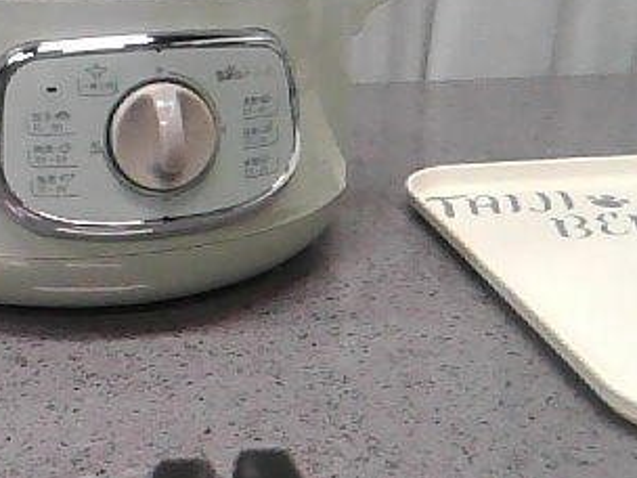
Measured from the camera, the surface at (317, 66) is 0.42 m away.
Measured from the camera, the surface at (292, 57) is 0.41 m away.
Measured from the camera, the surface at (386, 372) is 0.39 m away.
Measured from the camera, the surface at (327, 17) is 0.42 m away.
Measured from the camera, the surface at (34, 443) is 0.33 m away.
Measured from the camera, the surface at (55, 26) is 0.36 m away.
